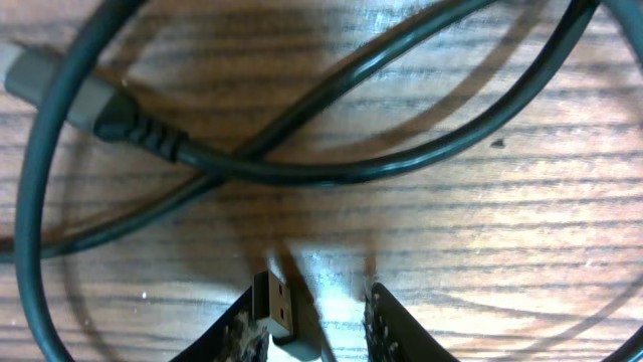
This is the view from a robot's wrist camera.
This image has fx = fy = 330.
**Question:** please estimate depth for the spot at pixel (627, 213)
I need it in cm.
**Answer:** 9.6 centimetres.

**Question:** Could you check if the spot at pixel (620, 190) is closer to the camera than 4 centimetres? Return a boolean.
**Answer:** False

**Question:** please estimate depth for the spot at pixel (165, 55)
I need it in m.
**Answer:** 0.071 metres.

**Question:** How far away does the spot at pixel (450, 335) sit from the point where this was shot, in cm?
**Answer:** 10.7 centimetres.

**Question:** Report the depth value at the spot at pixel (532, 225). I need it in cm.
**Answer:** 9.5 centimetres.

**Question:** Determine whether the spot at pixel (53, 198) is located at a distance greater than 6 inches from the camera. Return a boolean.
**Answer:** False

